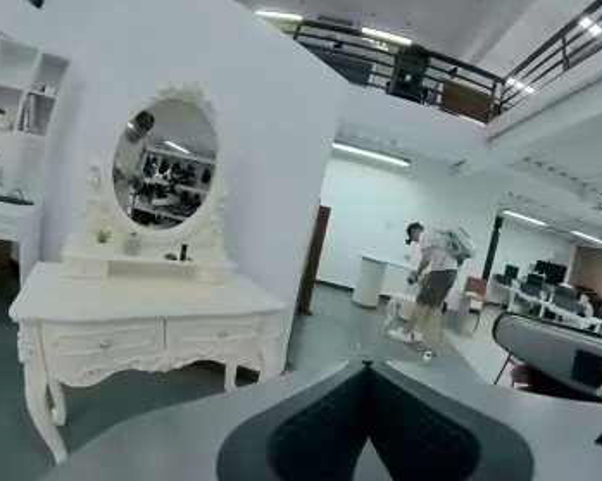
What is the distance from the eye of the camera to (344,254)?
4.14m

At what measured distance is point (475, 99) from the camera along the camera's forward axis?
8.939 ft

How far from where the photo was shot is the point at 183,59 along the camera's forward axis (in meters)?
1.52

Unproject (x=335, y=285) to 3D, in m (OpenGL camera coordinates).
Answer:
(0.546, -0.740, -4.224)

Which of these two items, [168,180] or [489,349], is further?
[489,349]

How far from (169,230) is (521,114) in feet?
10.04

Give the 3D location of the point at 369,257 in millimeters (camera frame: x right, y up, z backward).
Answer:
(970, -253, -3614)

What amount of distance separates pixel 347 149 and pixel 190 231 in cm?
317.1

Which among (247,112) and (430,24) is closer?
(247,112)

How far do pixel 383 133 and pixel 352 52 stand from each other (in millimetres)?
1272

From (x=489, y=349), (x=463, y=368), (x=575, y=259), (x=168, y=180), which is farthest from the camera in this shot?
(x=575, y=259)

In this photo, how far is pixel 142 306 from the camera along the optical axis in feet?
2.80

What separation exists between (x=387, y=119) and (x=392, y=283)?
240.3 cm

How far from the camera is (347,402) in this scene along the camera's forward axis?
0.09 meters

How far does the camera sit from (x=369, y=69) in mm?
2973

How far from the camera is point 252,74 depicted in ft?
4.94

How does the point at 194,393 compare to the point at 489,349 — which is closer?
the point at 194,393

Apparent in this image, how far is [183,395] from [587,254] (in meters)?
6.72

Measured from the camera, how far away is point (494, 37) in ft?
9.27

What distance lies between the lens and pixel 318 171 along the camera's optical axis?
1.52 meters

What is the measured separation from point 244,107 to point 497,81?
136.22 inches

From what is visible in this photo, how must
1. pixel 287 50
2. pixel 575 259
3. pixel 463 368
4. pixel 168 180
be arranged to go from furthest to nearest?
pixel 575 259 > pixel 463 368 > pixel 287 50 > pixel 168 180

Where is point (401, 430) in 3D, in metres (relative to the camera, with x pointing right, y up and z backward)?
(0.030, -0.065, -0.073)
